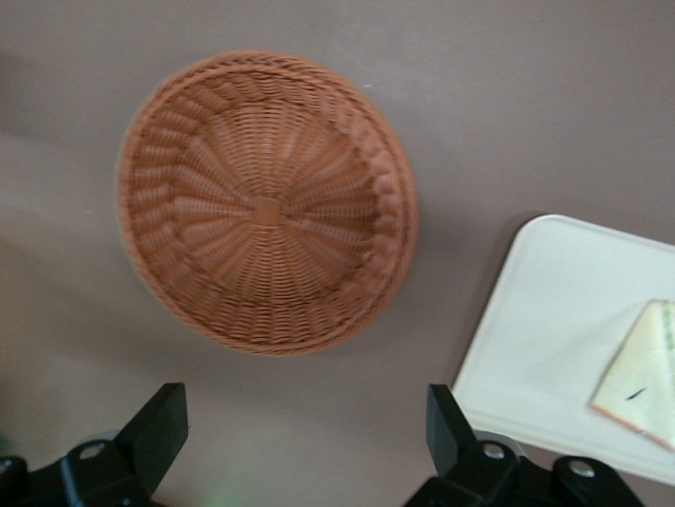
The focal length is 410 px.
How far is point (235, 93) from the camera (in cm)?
38.3
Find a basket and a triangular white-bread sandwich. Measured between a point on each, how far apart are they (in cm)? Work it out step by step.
Basket: at (268, 201), depth ~ 42.6 cm
Triangular white-bread sandwich: at (634, 395), depth ~ 45.9 cm
Gap across the image ~ 46.0 cm
Depth gap = 45.9 - 42.6 = 3.3 cm
Distance = sqrt(gap across the image**2 + depth gap**2) = sqrt(46.0**2 + 3.3**2) = 46.1 cm
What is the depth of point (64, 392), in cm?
55.1
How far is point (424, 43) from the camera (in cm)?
37.8
